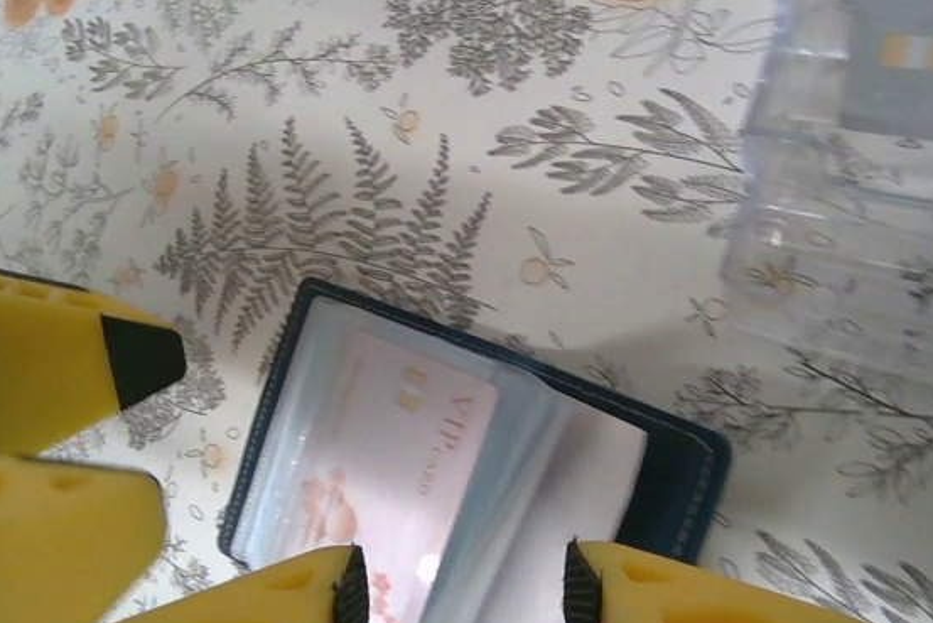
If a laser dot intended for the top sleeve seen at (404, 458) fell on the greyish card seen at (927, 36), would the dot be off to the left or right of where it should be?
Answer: right
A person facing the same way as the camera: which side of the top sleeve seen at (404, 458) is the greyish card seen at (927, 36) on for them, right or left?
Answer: right
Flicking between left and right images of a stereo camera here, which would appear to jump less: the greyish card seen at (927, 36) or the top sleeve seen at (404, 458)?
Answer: the top sleeve
